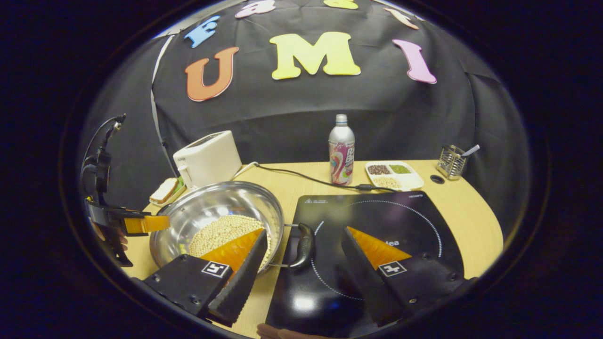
Turning the photo upside down by flipping it top to bottom, on which side would the black induction cooktop seen at [403, 229] appear, right or left? Answer: right
With +z pointing forward from the camera, does the black induction cooktop seen at [403, 229] have the greater z coordinate compared with the bottle seen at [342, 139]? Answer: no
To bring the camera into contact with one of the bottle seen at [342, 139] or the black induction cooktop seen at [403, 229], which needs less travel? Answer: the black induction cooktop
